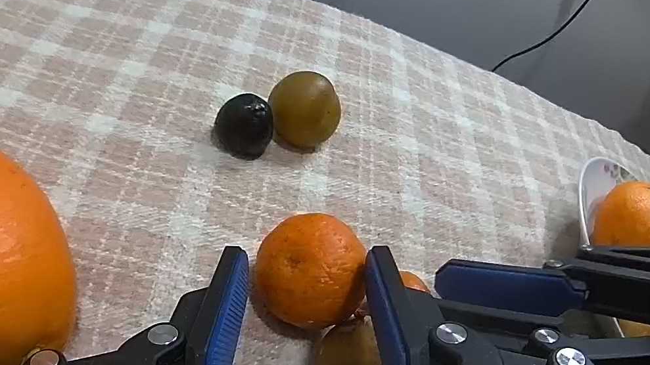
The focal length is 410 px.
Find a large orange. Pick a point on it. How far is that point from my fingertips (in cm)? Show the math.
Where the fingertips would meet: pixel (306, 258), depth ≈ 13.1 cm
Large orange: pixel (309, 267), depth ≈ 12.1 cm
Forward = object depth - fingertip depth = 12.1 - 13.1 = -1.0 cm
Right of the fingertips ≈ 0.1 cm
Down from the fingertips ≈ 0.0 cm
Distance = √(forward² + right² + down²) = √((-1.0)² + 0.1² + 0.0²) = 1.0 cm
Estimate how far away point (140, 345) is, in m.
0.074
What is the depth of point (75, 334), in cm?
10.4
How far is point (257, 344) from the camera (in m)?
0.126
